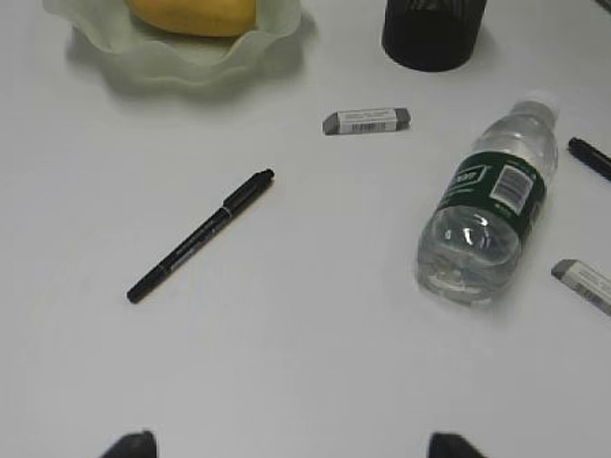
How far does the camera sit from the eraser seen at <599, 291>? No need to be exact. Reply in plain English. Maybe 0.42 m.
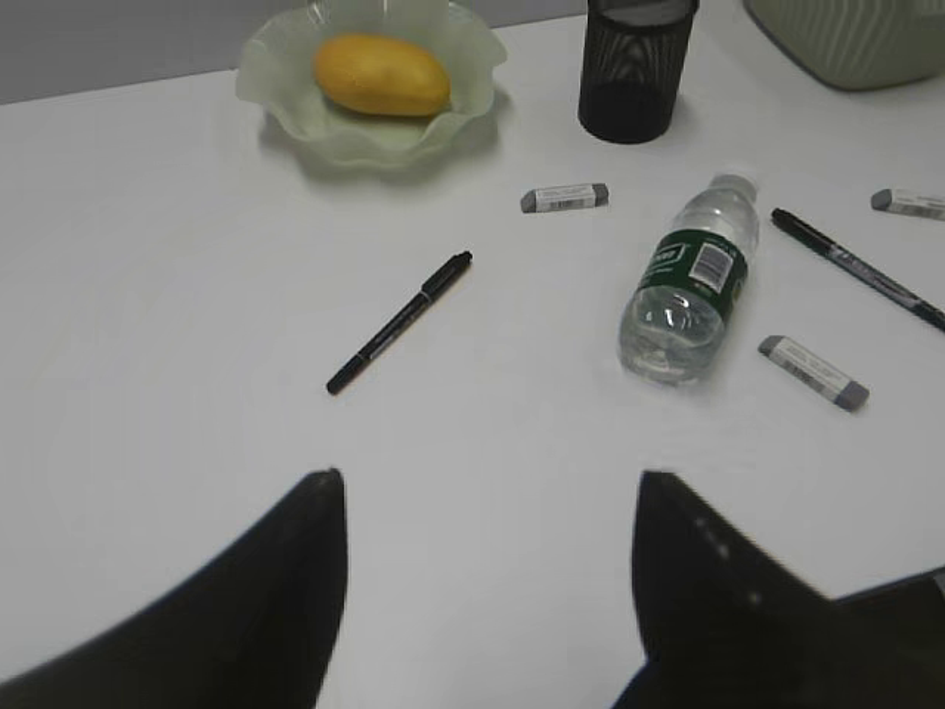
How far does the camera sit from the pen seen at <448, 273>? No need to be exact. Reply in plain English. Maybe 0.50 m.
